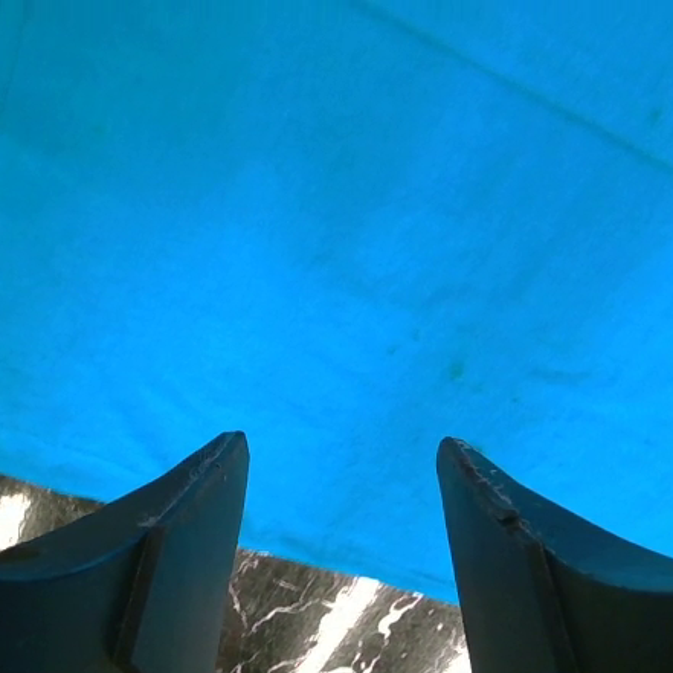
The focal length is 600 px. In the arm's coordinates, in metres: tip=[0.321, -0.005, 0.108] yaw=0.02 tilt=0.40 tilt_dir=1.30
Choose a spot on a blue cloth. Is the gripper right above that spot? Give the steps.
Blue cloth: pixel (345, 232)
Going straight down, the gripper lands at: (315, 306)
Gap right in the picture ≈ 0.012 m
Gap up in the picture ≈ 0.030 m
Picture right, in the arm's axes = (cos(yaw), sin(yaw)) = (cos(0.02), sin(0.02)) = (1.000, 0.020)
Picture up, in the arm's axes = (-sin(yaw), cos(yaw)) = (-0.020, 1.000)
Move = gap right × picture right + gap up × picture up = 0.012 × (1.000, 0.020) + 0.030 × (-0.020, 1.000) = (0.011, 0.030) m
Goal = tip + move = (0.321, -0.005) + (0.011, 0.030) = (0.332, 0.025) m
Distance to move = √(0.011² + 0.030²) = 0.032 m
Lined up (within 0.02 m)? 0.032 ≥ 0.02, so no
